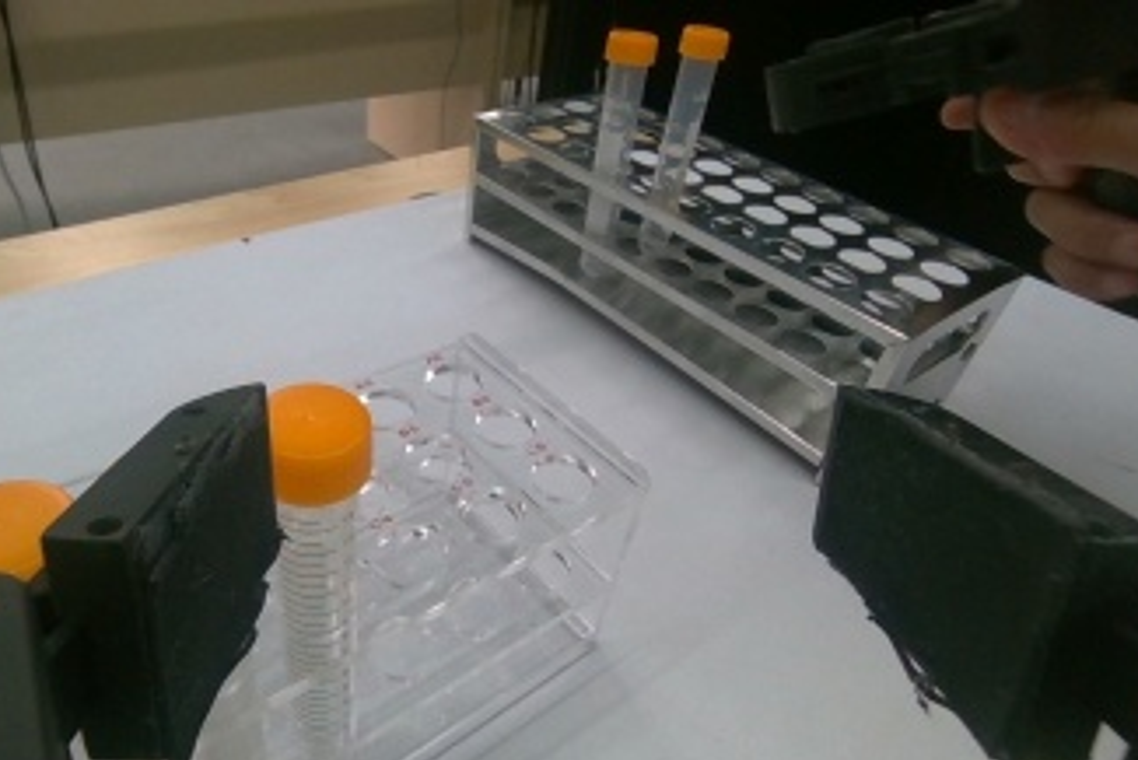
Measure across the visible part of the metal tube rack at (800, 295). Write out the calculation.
Physical size ≈ 25.1 cm
Opposite edges: (474, 173), (952, 381)
Apparent size = √((952 − 474)² + (381 − 173)²) = 521 px
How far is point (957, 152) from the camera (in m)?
0.989
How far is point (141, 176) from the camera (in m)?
2.026
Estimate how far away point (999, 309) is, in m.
0.314
